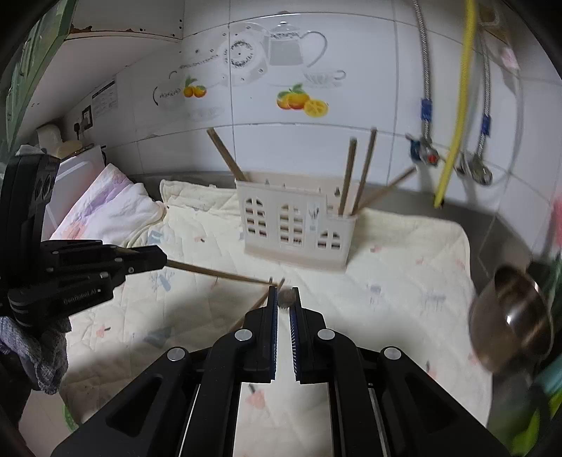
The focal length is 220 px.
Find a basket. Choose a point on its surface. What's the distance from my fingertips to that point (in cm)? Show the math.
Where the fingertips would meet: pixel (282, 298), depth ≈ 12.9 cm
Basket: pixel (291, 223), depth ≈ 33.4 cm
Forward = object depth − fingertip depth = 33.4 − 12.9 = 20.5 cm
Right of the fingertips ≈ 1.7 cm
Down from the fingertips ≈ -6.1 cm
Total distance = √(forward² + right² + down²) = √(20.5² + 1.7² + (-6.1)²) = 21.5 cm
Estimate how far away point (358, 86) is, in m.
0.308
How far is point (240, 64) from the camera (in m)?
0.329
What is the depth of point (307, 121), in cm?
37.7
